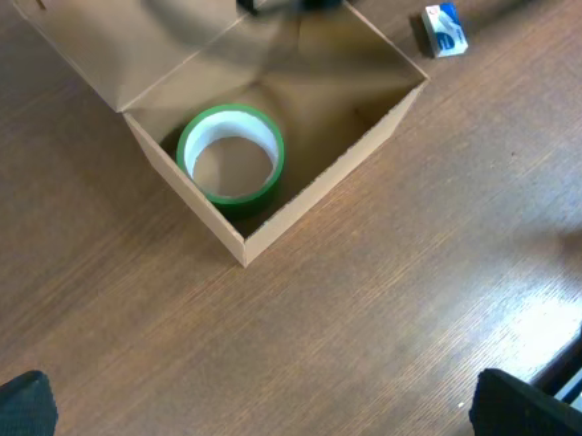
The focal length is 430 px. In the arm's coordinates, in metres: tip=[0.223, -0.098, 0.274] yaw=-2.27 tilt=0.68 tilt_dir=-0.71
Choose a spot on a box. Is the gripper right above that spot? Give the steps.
Box: pixel (175, 57)
Going straight down, the gripper lands at: (262, 352)
Error right in the image: about -0.069 m
Error up in the image: about 0.216 m
Image right, in the arm's axes = (cos(yaw), sin(yaw)) = (cos(-2.27), sin(-2.27)) = (-0.644, -0.765)
Image up, in the arm's axes = (-sin(yaw), cos(yaw)) = (0.765, -0.644)
Move = error right * image right + error up * image up = -0.069 * (-0.644, -0.765) + 0.216 * (0.765, -0.644) = (0.210, -0.086) m
New position = tip + move = (0.223, -0.098) + (0.210, -0.086) = (0.433, -0.184) m
Distance to move = sqrt(0.210^2 + (-0.086)^2) = 0.227 m
Lined up (within 0.02 m)? 0.227 >= 0.02, so no
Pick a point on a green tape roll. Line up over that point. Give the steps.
Green tape roll: pixel (228, 119)
Going straight down, the gripper lands at: (262, 352)
Error right in the image: about -0.034 m
Error up in the image: about 0.204 m
Image right, in the arm's axes = (cos(yaw), sin(yaw)) = (cos(-2.27), sin(-2.27)) = (-0.644, -0.765)
Image up, in the arm's axes = (-sin(yaw), cos(yaw)) = (0.765, -0.644)
Move = error right * image right + error up * image up = -0.034 * (-0.644, -0.765) + 0.204 * (0.765, -0.644) = (0.178, -0.105) m
New position = tip + move = (0.223, -0.098) + (0.178, -0.105) = (0.401, -0.203) m
Distance to move = sqrt(0.178^2 + (-0.105)^2) = 0.207 m
Lined up already (within 0.02 m)? 0.207 >= 0.02, so no
